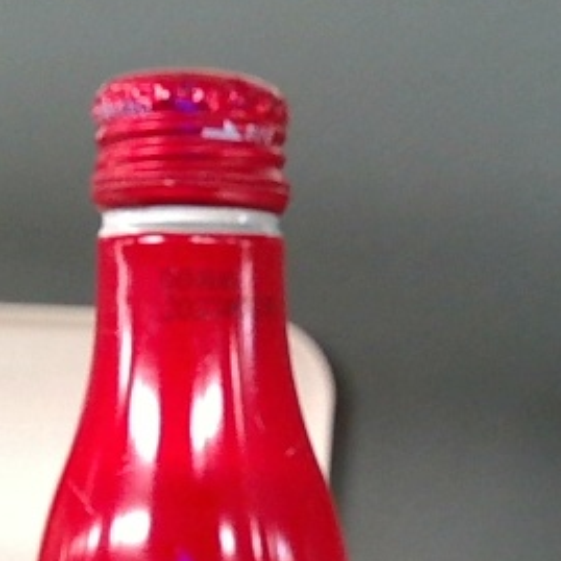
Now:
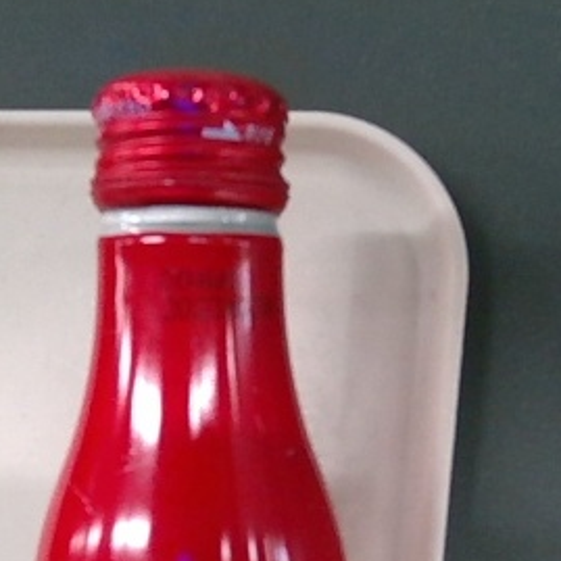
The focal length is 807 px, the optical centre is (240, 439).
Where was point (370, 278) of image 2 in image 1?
hidden
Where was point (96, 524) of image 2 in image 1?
moved
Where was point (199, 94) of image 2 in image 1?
moved
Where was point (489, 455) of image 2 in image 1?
[342, 491]
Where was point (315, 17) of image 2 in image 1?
hidden
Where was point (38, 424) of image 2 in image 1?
hidden
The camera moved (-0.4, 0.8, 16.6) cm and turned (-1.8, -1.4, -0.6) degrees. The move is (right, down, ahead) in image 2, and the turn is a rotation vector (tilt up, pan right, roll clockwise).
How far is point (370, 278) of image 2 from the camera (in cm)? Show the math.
Same point in image 1: hidden, so can't triangulate
Depth ≈ 18.4 cm
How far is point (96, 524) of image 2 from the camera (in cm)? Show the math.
Same point in image 1: it moved, so can't triangulate
Depth ≈ 10.8 cm
